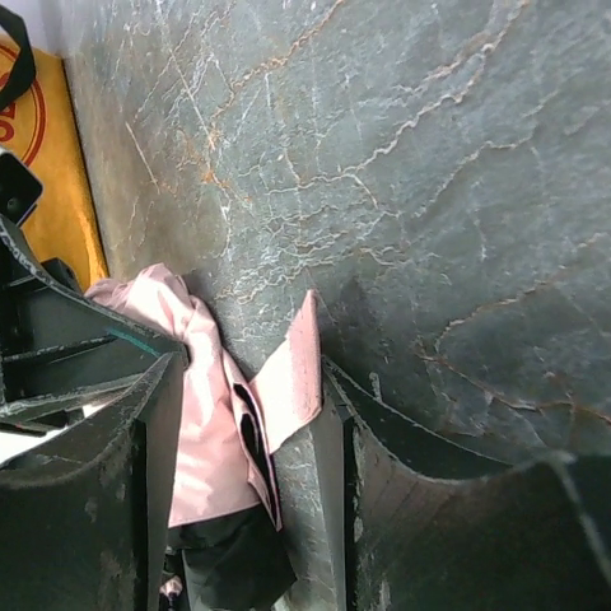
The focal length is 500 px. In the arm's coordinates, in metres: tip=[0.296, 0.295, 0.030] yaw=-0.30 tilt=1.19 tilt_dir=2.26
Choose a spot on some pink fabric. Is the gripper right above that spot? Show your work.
Pink fabric: pixel (219, 480)
Going straight down, the gripper lands at: (297, 354)
Gap right in the image ≈ -0.030 m
Gap up in the image ≈ -0.064 m
Image right, in the arm's axes = (cos(yaw), sin(yaw)) = (cos(-0.30), sin(-0.30)) = (0.955, -0.296)
Image up, in the arm's axes = (-sin(yaw), cos(yaw)) = (0.296, 0.955)
Move = gap right × image right + gap up × image up = -0.030 × (0.955, -0.296) + (-0.064) × (0.296, 0.955) = (-0.048, -0.052) m
New position = tip + move = (0.296, 0.295) + (-0.048, -0.052) = (0.248, 0.243) m
Distance to move = √((-0.048)² + (-0.052)²) = 0.071 m
Lined up (within 0.02 m)? 0.071 ≥ 0.02, so no
